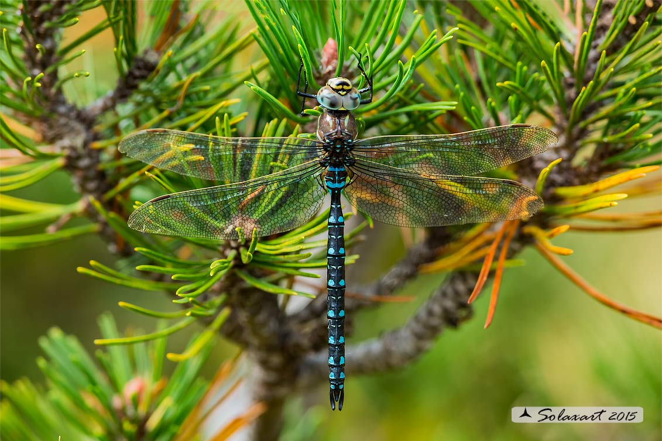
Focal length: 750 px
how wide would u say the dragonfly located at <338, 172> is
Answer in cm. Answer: Measured across, the dragonfly located at <338, 172> comes to 9.5 cm.
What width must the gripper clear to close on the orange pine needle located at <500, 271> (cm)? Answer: For the orange pine needle located at <500, 271>, the width is 0.1 cm.
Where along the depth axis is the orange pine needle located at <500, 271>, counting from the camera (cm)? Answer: The orange pine needle located at <500, 271> lies at roughly 15.7 cm from the camera.
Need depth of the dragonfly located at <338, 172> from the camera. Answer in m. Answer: Looking through the camera, the dragonfly located at <338, 172> is about 0.169 m away.
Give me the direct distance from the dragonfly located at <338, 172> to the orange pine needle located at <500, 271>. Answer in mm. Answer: The straight-line distance between the dragonfly located at <338, 172> and the orange pine needle located at <500, 271> is 42 mm.
